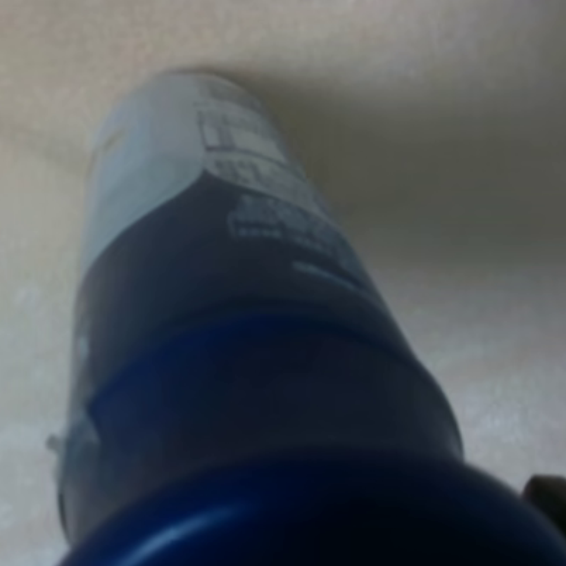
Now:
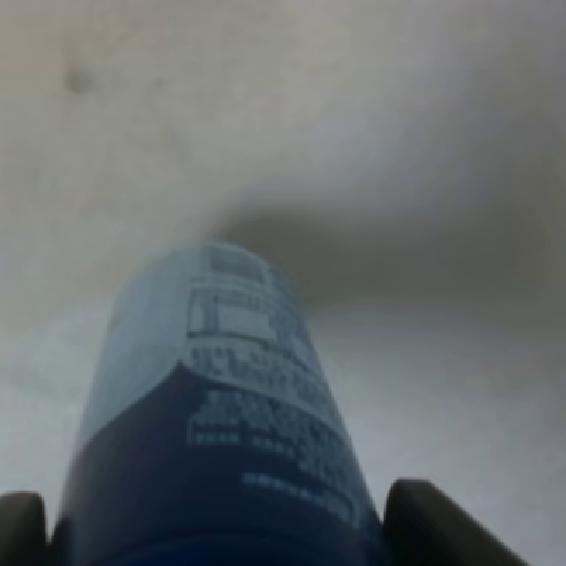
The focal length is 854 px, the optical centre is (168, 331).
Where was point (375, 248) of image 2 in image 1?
[551, 27]
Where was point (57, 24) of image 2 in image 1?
out of view
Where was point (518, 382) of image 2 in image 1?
out of view
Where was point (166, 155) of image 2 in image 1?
out of view
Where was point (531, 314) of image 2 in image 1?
out of view
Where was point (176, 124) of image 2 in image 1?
out of view
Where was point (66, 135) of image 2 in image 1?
out of view
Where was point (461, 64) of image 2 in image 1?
out of view
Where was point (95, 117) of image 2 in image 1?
out of view
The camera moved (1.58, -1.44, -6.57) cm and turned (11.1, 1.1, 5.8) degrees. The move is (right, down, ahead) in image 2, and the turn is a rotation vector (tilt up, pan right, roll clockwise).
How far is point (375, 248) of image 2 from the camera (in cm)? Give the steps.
In image 1: (551, 27)
Lens distortion: too large to triangulate
Depth: about 30.6 cm
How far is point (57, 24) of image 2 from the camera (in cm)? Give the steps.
In image 1: out of view, so can't triangulate
Depth: about 27.9 cm
